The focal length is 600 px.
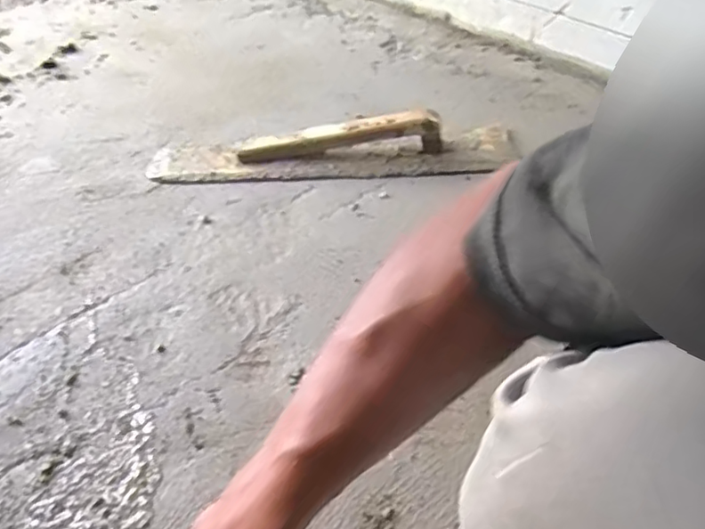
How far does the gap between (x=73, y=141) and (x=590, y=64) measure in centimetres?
95.4

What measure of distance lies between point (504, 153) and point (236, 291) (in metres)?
0.488

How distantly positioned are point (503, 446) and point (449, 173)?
31.31 inches

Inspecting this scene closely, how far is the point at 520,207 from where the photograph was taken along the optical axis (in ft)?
0.835

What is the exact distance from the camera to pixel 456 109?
1068 millimetres

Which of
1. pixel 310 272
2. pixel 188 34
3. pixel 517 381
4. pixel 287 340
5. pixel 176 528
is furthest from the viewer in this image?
pixel 188 34

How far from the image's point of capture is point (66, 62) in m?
1.203

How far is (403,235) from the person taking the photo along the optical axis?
2.859 feet

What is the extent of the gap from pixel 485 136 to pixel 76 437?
75.2 centimetres

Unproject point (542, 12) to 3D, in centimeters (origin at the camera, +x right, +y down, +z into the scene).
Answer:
(35.8, -47.6, 113.4)

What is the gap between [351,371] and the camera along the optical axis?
11.66 inches

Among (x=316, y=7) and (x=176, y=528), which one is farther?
(x=316, y=7)

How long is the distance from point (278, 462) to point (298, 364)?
424 millimetres

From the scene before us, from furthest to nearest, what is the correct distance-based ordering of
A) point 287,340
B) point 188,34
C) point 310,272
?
point 188,34 → point 310,272 → point 287,340

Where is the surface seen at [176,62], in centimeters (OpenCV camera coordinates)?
(-35.2, -40.4, 119.5)

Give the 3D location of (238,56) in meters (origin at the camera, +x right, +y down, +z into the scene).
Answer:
(-0.233, -0.423, 1.217)

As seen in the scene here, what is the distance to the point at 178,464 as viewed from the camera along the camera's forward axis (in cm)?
63.5

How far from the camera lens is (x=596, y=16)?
1066mm

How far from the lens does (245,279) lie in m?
0.817

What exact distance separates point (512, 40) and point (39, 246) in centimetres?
94.5

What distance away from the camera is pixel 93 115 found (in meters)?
1.091

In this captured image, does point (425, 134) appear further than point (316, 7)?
No

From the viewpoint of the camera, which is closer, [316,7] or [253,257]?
[253,257]
